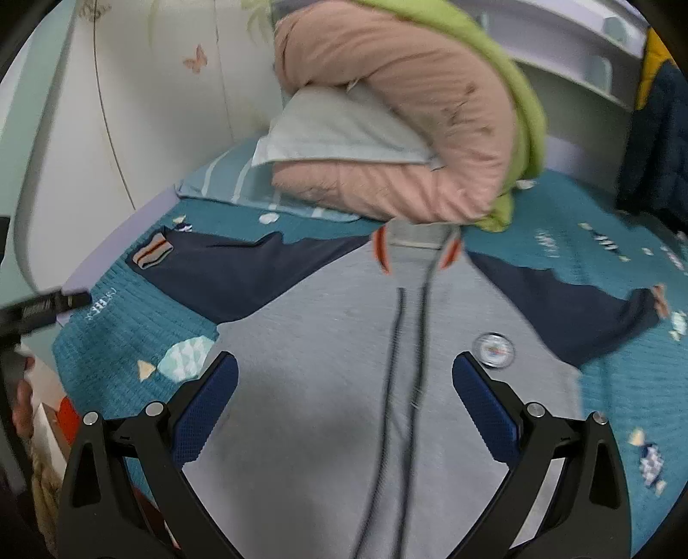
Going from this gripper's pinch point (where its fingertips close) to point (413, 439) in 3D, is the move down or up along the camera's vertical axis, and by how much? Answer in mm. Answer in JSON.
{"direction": "down", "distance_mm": 132}

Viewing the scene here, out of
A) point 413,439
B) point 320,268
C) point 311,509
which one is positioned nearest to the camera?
point 311,509

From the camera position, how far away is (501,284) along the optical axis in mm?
380

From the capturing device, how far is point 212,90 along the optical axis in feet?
2.056

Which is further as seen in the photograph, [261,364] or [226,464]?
[261,364]

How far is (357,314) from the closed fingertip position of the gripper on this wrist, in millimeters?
229

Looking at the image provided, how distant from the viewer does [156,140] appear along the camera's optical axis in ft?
1.717

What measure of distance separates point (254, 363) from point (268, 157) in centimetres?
36.9

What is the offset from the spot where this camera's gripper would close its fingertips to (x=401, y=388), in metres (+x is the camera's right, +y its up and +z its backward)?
(0.064, -0.087, -0.155)

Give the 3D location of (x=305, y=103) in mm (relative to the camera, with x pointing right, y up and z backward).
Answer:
(-75, 349, -455)

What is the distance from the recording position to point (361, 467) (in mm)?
223

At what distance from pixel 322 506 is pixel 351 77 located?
0.627 meters

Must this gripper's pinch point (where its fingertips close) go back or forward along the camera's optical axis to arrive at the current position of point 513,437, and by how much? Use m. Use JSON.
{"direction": "back", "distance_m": 0.069}

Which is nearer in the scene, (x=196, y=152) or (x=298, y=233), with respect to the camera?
(x=298, y=233)

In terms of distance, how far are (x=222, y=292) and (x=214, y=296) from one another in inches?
0.56

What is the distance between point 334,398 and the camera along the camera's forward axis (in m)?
0.280

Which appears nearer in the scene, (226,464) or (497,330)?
(226,464)

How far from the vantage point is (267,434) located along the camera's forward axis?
0.827ft

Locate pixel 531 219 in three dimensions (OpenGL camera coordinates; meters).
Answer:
(0.442, 0.138, -0.515)

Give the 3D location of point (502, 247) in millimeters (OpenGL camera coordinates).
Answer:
(305, 60, -455)

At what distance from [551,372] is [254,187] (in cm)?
67.0

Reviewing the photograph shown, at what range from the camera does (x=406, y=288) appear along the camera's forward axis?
1.254ft

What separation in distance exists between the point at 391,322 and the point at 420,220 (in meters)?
0.208

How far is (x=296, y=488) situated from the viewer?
20.8 cm

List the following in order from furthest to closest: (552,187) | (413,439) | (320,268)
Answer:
1. (552,187)
2. (320,268)
3. (413,439)

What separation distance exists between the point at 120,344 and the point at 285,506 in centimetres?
39.6

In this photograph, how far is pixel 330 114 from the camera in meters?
0.441
